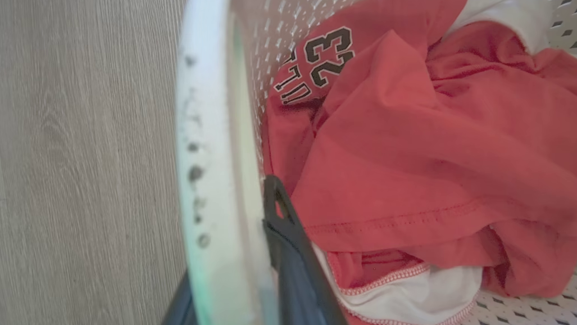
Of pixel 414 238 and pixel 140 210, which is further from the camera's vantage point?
pixel 140 210

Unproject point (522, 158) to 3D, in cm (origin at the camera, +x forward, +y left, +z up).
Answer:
(14.7, -11.9, 0.2)

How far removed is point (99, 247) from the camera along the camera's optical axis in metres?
0.328

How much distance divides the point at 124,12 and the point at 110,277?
34.3 cm

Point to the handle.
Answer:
(208, 123)

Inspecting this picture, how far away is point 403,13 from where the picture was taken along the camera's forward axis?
170mm

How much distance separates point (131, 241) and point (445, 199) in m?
0.345

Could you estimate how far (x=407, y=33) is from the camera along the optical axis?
0.171 meters

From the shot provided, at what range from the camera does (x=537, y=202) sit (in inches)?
6.19

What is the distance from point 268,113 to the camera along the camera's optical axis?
0.174 m

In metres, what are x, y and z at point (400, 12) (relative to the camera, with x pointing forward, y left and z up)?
(0.170, -0.069, 0.093)

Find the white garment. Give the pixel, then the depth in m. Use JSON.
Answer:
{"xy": [410, 297], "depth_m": 0.172}

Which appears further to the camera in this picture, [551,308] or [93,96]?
[93,96]

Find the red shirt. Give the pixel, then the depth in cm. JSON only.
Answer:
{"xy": [438, 140], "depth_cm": 14.3}

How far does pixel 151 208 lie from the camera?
0.335 meters

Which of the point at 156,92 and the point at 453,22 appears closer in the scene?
the point at 453,22

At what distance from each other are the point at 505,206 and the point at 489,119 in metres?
0.050

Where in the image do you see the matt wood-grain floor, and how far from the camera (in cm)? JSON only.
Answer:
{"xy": [17, 123], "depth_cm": 30.3}

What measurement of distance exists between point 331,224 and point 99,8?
387 mm

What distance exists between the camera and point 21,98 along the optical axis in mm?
302

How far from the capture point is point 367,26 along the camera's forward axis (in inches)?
6.79
